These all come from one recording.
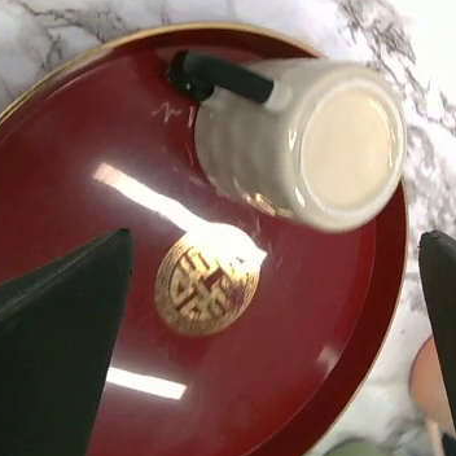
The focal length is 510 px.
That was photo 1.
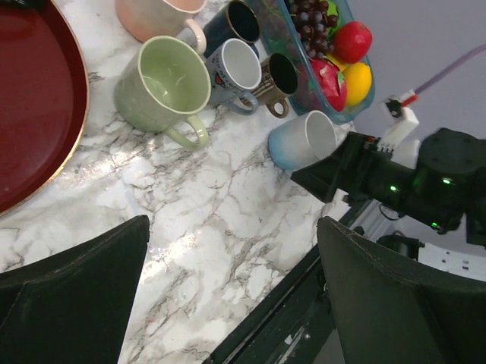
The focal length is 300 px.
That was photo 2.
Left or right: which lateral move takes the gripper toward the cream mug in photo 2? left
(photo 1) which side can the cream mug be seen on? right
